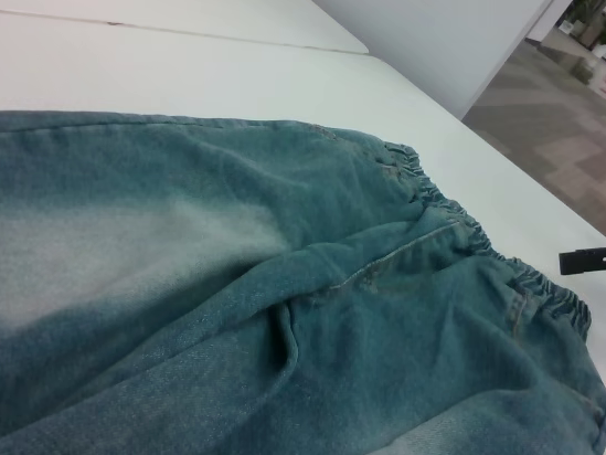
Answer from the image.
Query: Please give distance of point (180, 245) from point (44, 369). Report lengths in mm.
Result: roughly 108 millimetres
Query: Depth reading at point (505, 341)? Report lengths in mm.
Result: roughly 419 millimetres
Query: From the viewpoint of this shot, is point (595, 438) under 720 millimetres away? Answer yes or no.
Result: yes
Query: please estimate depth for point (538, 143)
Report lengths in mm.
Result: roughly 3804 millimetres
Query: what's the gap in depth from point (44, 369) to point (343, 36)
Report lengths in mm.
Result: roughly 668 millimetres
